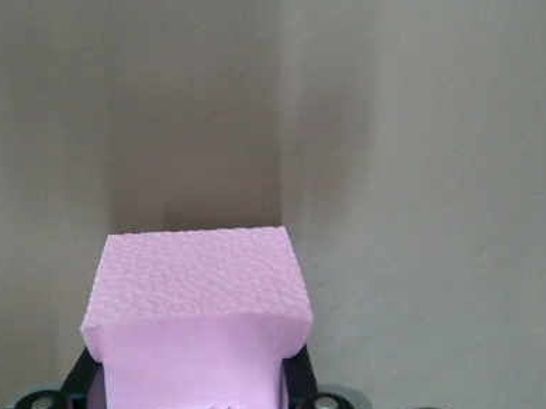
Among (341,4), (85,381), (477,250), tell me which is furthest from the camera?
(477,250)

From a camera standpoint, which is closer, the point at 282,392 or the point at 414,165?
the point at 282,392

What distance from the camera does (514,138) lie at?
19.0 cm

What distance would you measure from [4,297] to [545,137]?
204 millimetres

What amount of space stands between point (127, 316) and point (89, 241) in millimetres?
73

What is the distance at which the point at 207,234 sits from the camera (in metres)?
0.172

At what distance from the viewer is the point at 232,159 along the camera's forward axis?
19.2 cm

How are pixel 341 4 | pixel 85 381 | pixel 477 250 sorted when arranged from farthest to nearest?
pixel 477 250
pixel 341 4
pixel 85 381

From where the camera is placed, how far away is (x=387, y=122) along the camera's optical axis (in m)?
0.189

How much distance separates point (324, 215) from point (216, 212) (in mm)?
39

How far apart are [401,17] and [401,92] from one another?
2.5 centimetres

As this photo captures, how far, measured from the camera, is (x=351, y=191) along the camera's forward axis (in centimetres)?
19.5

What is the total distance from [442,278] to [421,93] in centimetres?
6.7

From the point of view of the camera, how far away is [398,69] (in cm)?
18.5

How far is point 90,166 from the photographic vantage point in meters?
0.192

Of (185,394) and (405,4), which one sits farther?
(405,4)

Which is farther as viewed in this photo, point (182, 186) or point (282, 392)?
point (182, 186)

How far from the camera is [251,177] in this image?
0.193 metres

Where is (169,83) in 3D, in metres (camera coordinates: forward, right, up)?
(0.185, -0.036, 0.042)

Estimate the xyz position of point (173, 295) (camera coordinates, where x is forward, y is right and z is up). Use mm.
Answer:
(142, -26, -24)

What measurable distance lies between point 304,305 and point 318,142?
0.068 meters

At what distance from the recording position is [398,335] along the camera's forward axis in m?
0.208

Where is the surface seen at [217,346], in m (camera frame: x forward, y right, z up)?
(0.140, -0.014, -0.036)
